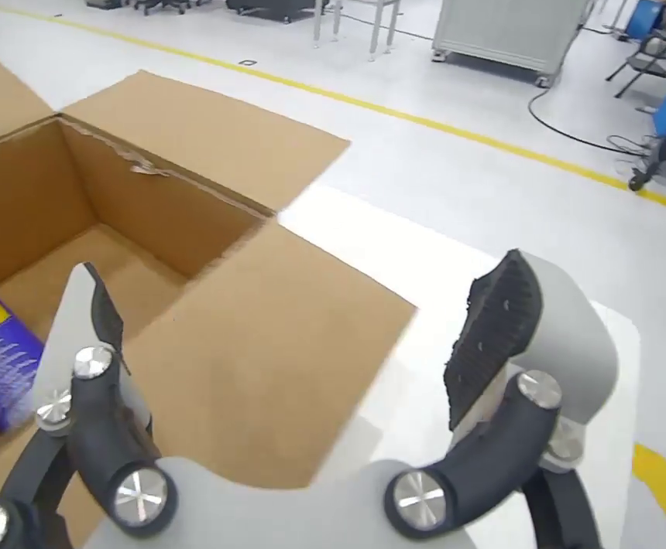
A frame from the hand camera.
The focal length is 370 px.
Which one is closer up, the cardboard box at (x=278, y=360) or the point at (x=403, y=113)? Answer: cardboard box at (x=278, y=360)
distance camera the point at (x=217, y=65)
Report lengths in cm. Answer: 271.3
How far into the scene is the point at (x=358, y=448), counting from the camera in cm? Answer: 33.1
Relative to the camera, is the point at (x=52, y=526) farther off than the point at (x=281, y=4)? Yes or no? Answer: No.
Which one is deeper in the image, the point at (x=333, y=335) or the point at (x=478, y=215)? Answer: point at (x=478, y=215)
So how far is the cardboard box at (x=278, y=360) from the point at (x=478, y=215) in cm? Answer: 160.8
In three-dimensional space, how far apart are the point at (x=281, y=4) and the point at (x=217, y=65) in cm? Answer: 149.1
